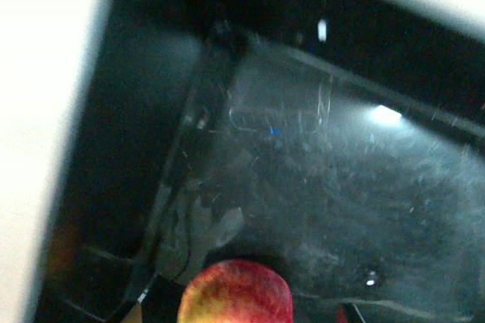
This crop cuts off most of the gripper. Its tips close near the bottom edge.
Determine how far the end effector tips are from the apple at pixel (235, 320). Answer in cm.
Approximately 0.2 cm
